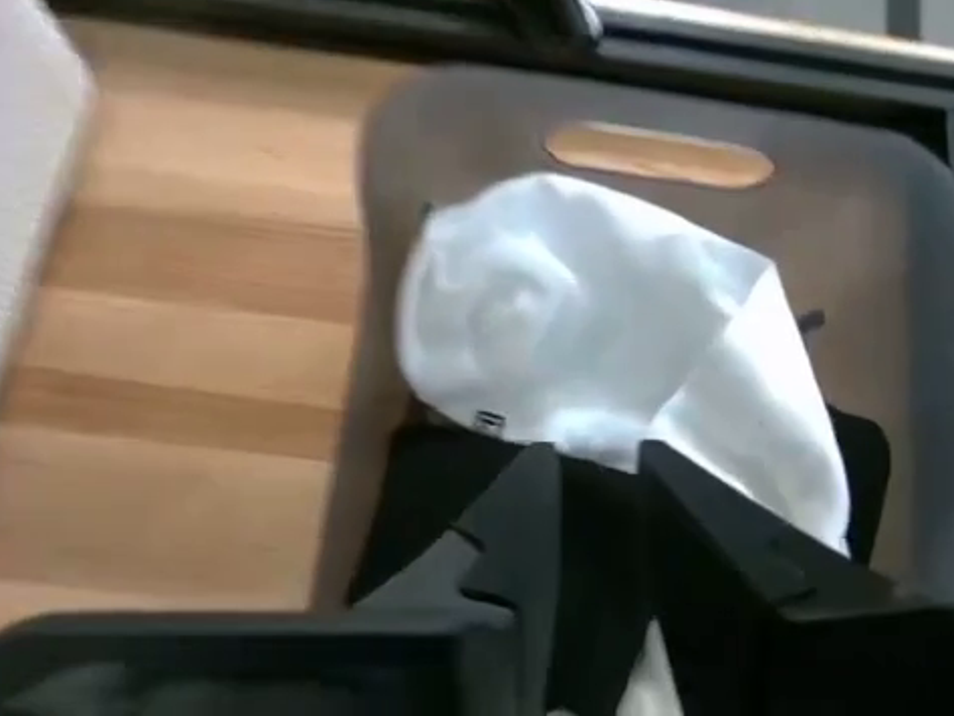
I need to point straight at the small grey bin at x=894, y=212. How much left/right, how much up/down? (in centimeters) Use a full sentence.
The planar move that aligns the end effector with the small grey bin at x=894, y=212 is 10.5 centimetres right and 2.3 centimetres up.

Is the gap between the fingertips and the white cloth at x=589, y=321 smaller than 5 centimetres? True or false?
False.

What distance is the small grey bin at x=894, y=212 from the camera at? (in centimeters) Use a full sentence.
The small grey bin at x=894, y=212 is at a depth of 21.6 centimetres.

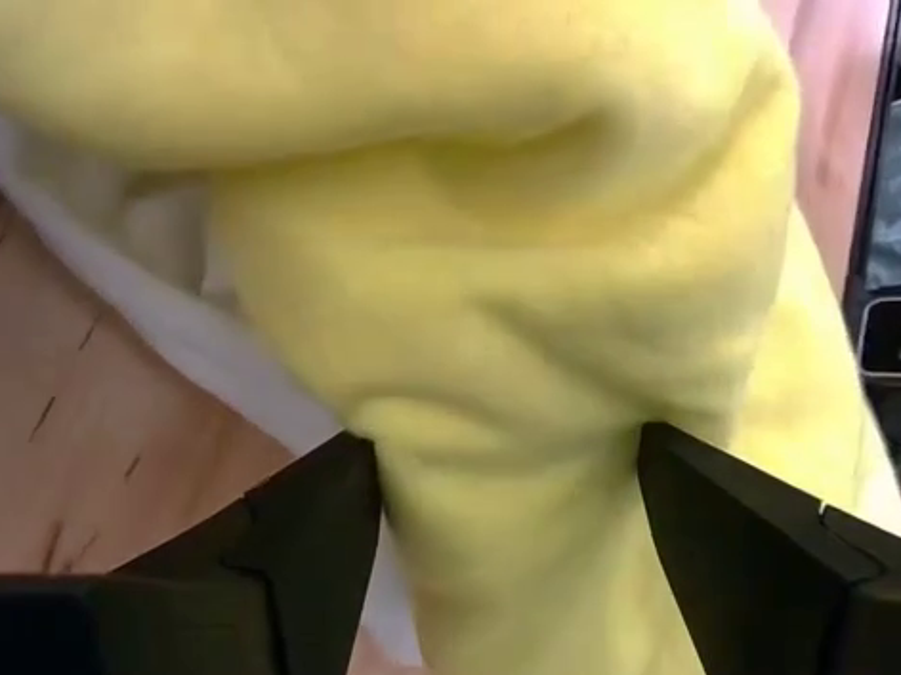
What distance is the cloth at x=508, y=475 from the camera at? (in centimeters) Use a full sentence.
The cloth at x=508, y=475 is at a depth of 10.2 centimetres.

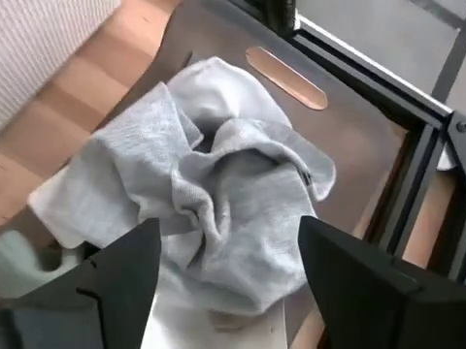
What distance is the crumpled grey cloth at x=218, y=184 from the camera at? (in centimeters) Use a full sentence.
The crumpled grey cloth at x=218, y=184 is at a depth of 16.0 centimetres.

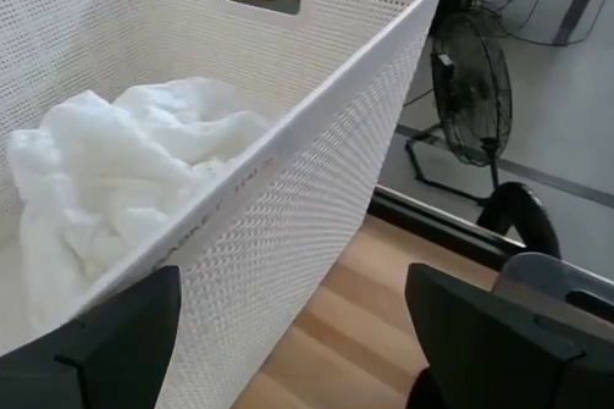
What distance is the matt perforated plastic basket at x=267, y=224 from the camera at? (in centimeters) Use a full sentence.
The matt perforated plastic basket at x=267, y=224 is at a depth of 15.9 centimetres.

